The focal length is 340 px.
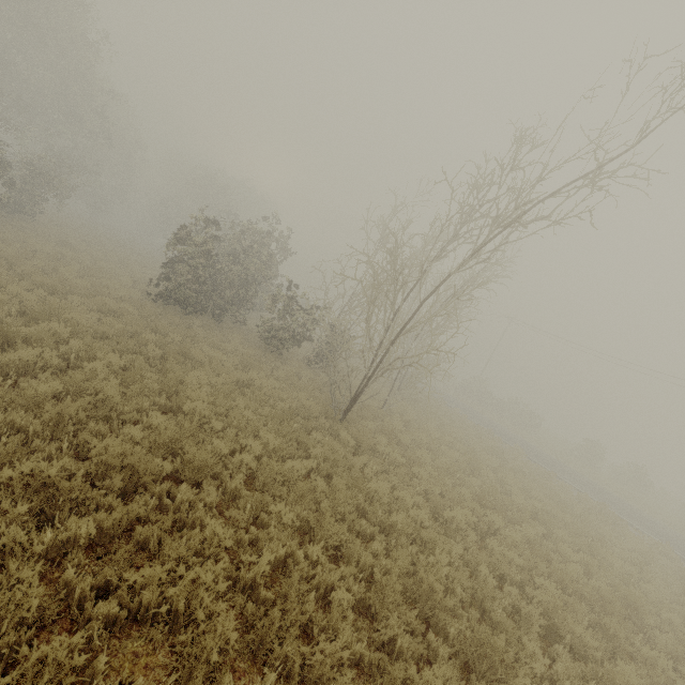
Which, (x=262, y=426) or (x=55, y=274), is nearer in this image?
(x=262, y=426)

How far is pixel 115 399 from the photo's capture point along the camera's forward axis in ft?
21.6

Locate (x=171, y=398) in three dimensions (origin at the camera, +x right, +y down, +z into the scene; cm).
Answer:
(-408, 134, 819)

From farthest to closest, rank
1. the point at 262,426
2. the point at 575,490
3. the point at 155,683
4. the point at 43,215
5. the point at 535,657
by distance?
1. the point at 43,215
2. the point at 575,490
3. the point at 262,426
4. the point at 535,657
5. the point at 155,683

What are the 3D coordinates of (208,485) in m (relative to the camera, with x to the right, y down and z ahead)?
(-2.36, 2.51, 6.01)

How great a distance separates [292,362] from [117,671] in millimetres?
13786

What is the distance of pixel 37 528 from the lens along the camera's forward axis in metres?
4.19

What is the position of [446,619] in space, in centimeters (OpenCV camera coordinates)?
(164, 436, 540)

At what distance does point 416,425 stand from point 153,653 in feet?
47.4

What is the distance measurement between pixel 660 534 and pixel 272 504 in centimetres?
2312

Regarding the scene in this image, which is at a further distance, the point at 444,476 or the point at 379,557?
the point at 444,476

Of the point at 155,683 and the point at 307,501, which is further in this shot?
the point at 307,501

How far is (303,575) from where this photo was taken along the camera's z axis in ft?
16.6

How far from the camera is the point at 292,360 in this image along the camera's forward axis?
55.3ft

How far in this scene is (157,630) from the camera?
3627 mm

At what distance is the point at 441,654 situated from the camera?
471cm

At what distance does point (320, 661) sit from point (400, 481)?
6268mm

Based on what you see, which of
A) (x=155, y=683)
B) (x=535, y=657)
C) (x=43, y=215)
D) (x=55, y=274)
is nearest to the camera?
(x=155, y=683)

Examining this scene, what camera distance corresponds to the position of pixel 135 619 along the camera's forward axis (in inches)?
147

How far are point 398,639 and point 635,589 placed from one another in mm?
9794

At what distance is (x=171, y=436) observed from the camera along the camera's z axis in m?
6.34

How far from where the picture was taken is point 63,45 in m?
24.6
